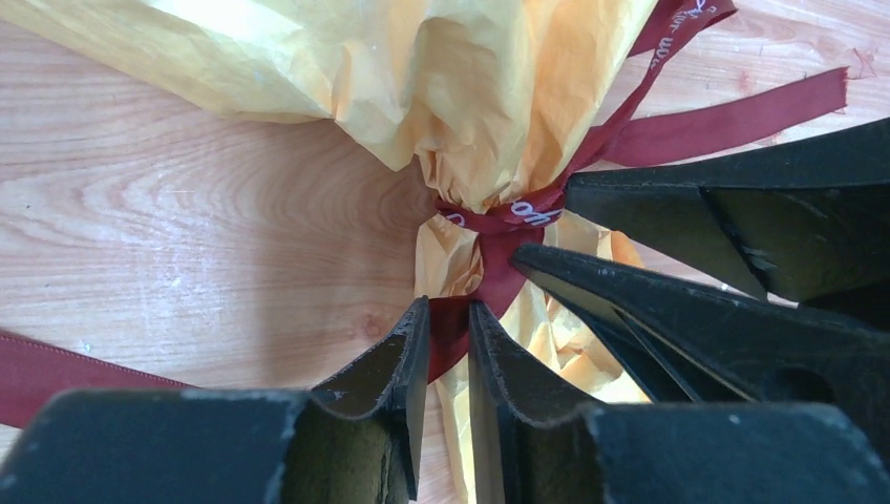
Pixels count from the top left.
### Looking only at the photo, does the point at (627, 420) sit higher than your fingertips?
no

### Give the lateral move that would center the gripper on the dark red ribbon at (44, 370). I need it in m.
0.129 metres left

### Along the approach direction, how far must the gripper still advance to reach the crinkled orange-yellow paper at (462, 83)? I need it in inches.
1.1 inches

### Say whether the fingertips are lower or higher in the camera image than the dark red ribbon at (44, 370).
higher

